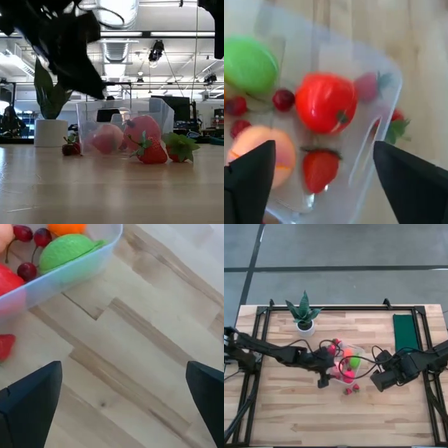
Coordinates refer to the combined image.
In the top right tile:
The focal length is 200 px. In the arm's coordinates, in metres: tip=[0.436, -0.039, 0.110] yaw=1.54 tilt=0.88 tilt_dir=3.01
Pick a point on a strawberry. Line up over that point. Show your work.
Strawberry: pixel (318, 169)
Spot straight below the gripper: (309, 177)
Error right in the picture ≈ 0.007 m
Error up in the picture ≈ 0.007 m
Picture right, in the arm's axes = (cos(yaw), sin(yaw)) = (cos(1.54), sin(1.54)) = (0.031, 1.000)
Picture up, in the arm's axes = (-sin(yaw), cos(yaw)) = (-1.000, 0.031)
Move = error right * picture right + error up * picture up = 0.007 * (0.031, 1.000) + 0.007 * (-1.000, 0.031) = (-0.007, 0.007) m
Target = tip + move = (0.436, -0.039) + (-0.007, 0.007) = (0.429, -0.032) m
Length of the move = sqrt((-0.007)^2 + 0.007^2) = 0.010 m
Already lined up (within 0.02 m)? 0.010 < 0.02, so yes
